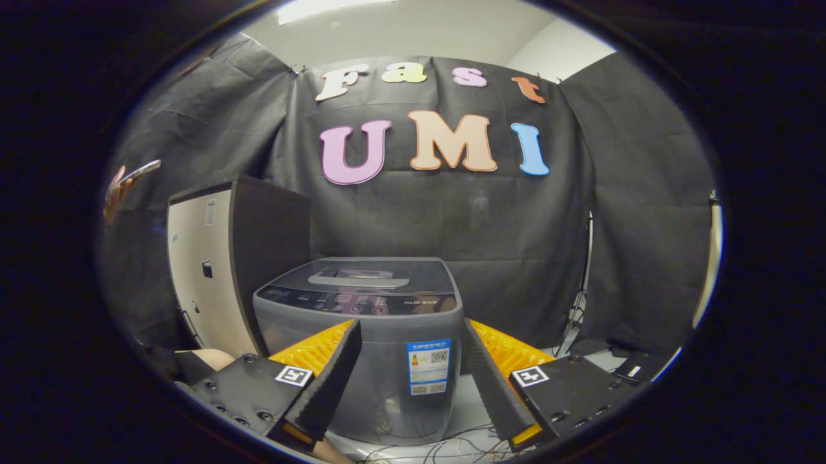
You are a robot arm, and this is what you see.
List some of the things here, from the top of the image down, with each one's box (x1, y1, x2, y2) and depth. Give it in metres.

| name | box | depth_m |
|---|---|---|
| colorful letter | [408, 110, 497, 171] | 0.710 |
| colorful letter | [320, 120, 391, 185] | 0.744 |
| colorful letter | [511, 123, 550, 175] | 0.737 |
| gray washing machine | [254, 258, 464, 445] | 0.271 |

